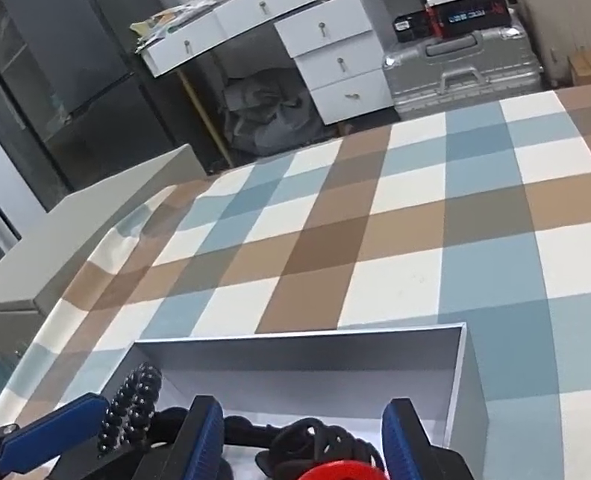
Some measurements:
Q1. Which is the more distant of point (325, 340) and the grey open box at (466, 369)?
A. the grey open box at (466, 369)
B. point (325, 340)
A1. B.

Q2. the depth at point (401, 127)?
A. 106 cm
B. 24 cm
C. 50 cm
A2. C.

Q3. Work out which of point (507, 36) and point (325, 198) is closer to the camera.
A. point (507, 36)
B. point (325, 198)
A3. B.

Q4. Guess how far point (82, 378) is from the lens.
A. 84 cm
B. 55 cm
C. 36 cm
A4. C.

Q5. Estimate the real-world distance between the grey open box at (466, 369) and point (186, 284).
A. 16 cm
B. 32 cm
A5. B.

